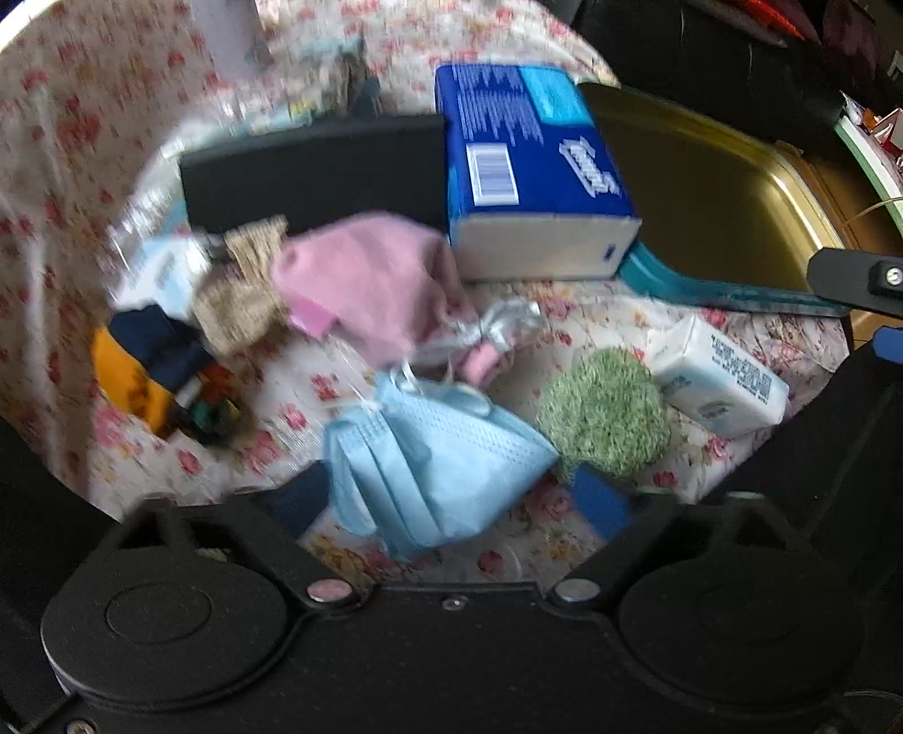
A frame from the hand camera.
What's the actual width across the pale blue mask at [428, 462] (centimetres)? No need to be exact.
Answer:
roughly 7 centimetres
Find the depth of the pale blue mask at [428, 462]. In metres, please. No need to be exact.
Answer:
roughly 0.15 metres
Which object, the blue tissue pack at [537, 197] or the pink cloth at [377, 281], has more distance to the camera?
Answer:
the blue tissue pack
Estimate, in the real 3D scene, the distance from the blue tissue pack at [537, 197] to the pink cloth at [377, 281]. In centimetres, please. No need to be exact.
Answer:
roughly 9 centimetres
